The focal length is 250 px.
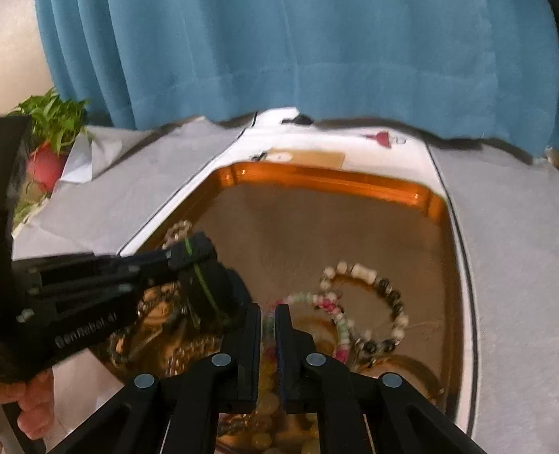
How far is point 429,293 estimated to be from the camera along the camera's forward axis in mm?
146

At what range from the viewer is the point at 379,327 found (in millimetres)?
135

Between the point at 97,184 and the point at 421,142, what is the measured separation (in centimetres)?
61.1

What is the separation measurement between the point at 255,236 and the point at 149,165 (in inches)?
12.75

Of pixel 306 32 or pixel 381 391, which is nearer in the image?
pixel 381 391

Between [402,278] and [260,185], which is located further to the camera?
[260,185]

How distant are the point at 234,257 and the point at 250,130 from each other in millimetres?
328

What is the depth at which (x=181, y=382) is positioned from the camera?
2.58 inches

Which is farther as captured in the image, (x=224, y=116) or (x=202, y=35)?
(x=224, y=116)

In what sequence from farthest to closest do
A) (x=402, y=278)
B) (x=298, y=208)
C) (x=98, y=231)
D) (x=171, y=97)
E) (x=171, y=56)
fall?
(x=171, y=97), (x=171, y=56), (x=98, y=231), (x=298, y=208), (x=402, y=278)

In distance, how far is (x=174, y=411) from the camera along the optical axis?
0.05 m

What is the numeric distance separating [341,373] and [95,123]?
793mm

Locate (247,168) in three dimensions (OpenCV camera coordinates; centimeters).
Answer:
(-3.8, -7.1, 29.5)

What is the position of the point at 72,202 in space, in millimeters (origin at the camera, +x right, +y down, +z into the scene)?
(-420, -59, 378)

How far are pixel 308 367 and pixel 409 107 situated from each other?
37.5 cm

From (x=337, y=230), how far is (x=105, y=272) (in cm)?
18.0

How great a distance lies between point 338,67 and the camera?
30.9cm

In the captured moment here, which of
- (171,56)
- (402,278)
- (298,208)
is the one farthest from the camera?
(171,56)

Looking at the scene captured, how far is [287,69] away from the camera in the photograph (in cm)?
40.0

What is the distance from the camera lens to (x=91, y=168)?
456mm

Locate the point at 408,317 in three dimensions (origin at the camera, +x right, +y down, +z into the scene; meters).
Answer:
(0.084, 0.056, 0.136)

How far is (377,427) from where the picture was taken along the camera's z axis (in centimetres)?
5.3

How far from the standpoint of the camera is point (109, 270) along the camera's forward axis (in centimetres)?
12.7
